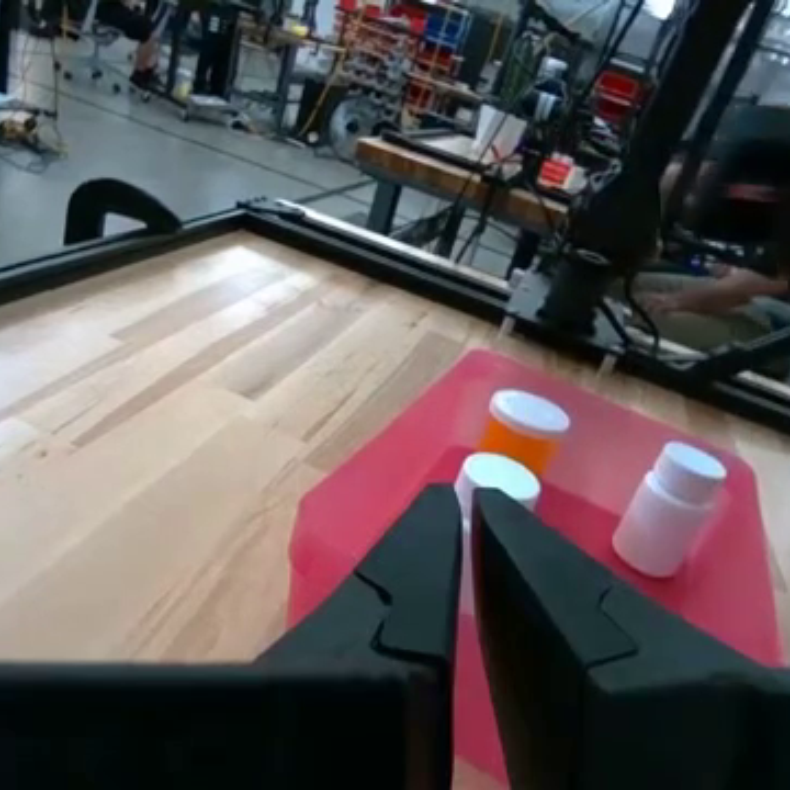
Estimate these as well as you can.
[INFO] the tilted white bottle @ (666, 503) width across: 4.0 cm
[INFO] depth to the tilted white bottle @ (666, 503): 38.7 cm
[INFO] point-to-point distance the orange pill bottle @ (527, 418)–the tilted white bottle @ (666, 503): 8.9 cm
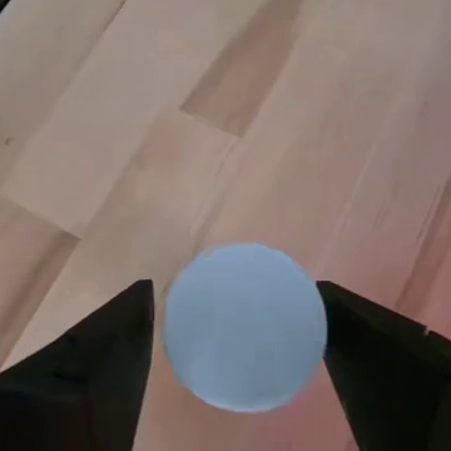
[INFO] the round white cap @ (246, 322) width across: 3.5 cm
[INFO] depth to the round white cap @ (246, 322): 8.7 cm
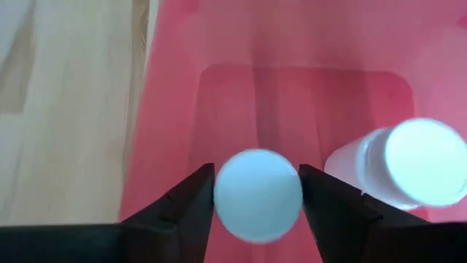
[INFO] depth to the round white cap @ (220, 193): 9.5 cm
